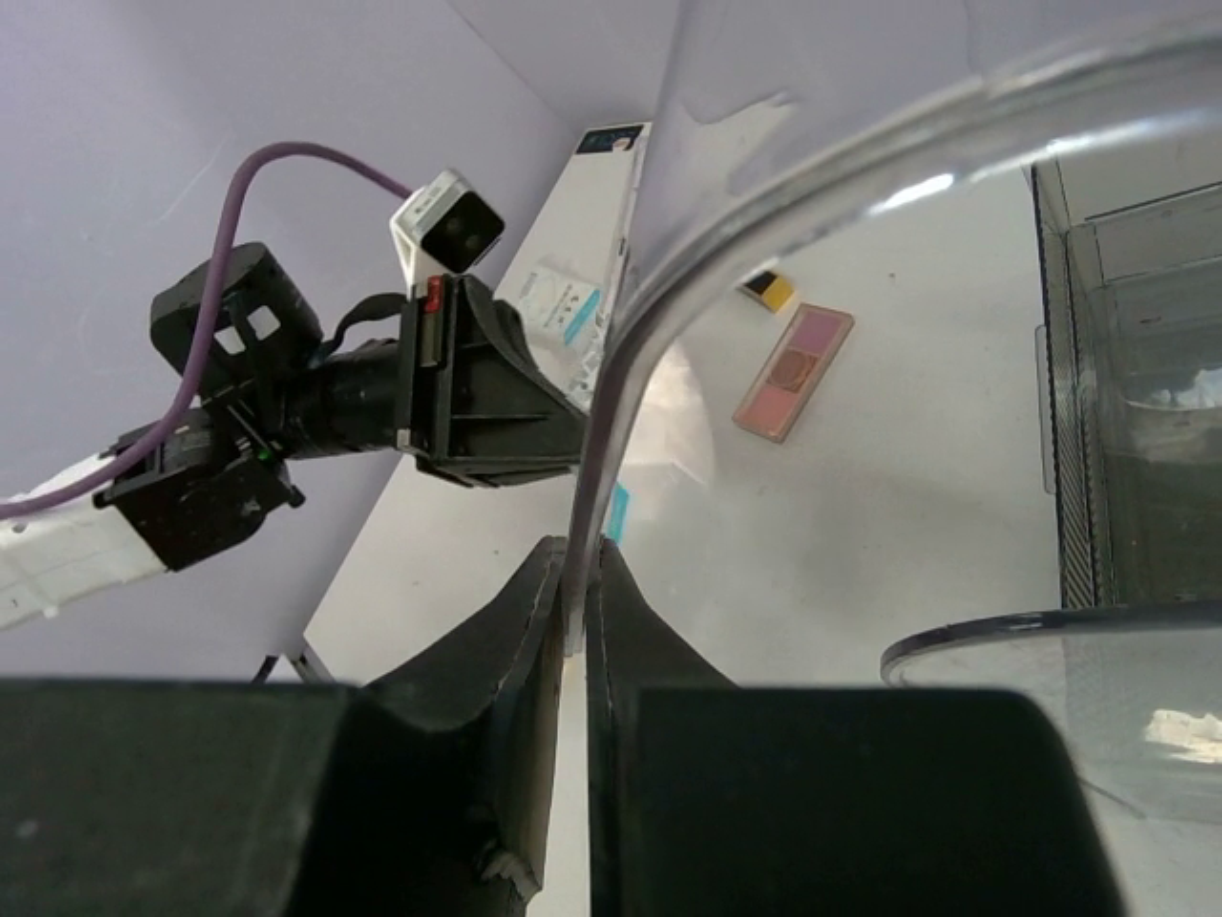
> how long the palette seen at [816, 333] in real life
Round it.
Approximately 10 cm.
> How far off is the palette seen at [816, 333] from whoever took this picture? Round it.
Approximately 55 cm.
